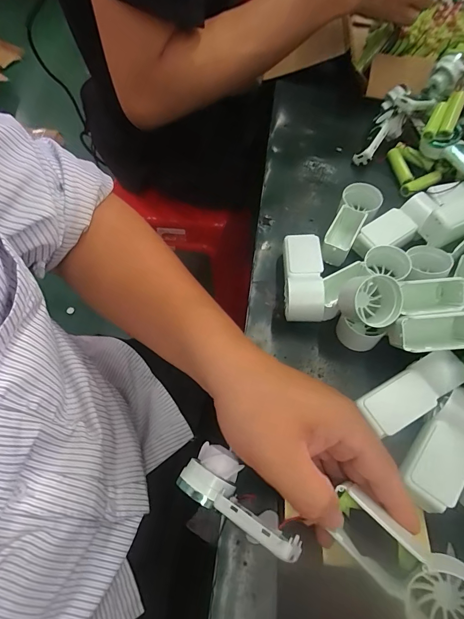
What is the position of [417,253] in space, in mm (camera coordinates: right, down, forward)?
(178, -54, 341)

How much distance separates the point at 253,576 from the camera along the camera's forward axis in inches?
9.35

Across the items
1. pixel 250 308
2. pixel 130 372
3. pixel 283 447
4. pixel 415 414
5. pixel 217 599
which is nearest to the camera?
pixel 283 447

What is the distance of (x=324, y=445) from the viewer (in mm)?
197

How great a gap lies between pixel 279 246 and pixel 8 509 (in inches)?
12.16

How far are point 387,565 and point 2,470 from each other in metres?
0.241

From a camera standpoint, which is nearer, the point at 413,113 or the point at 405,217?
the point at 405,217

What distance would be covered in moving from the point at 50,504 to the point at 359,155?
454 millimetres

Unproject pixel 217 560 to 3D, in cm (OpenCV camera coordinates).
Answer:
(-1.0, 17.1, 23.6)

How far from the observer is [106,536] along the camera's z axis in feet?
0.903

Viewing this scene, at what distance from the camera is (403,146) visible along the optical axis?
0.434m

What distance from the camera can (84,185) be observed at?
0.281 metres

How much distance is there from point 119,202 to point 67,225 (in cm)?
5.9

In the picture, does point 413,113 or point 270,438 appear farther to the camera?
point 413,113

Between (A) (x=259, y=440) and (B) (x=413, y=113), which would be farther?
(B) (x=413, y=113)

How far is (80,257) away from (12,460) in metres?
0.157

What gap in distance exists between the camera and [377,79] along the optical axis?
0.517 metres

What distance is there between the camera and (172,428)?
41.2 cm

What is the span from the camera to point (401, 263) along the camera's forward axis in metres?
0.323

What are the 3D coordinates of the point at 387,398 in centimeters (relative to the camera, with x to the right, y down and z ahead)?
(11.7, 6.7, 26.6)

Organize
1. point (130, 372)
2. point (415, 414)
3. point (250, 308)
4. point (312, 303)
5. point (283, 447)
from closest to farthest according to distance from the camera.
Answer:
point (283, 447), point (415, 414), point (312, 303), point (250, 308), point (130, 372)

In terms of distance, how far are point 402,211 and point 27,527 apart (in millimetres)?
407

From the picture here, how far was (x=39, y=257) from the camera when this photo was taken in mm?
249
